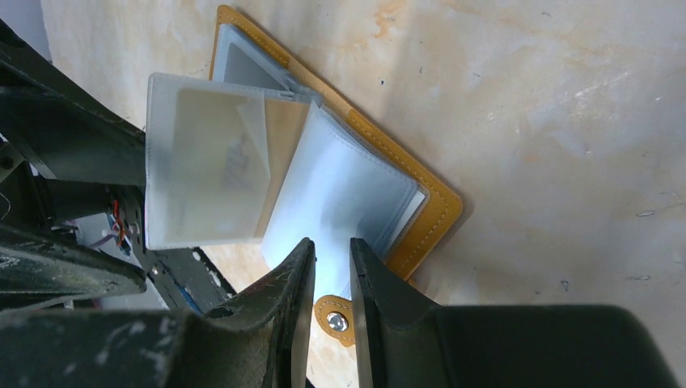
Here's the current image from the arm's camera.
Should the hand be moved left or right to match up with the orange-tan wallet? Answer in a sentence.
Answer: Relative to the gripper, the orange-tan wallet is on the right.
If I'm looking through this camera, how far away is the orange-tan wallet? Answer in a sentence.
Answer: The camera sees the orange-tan wallet at a depth of 12.3 centimetres.
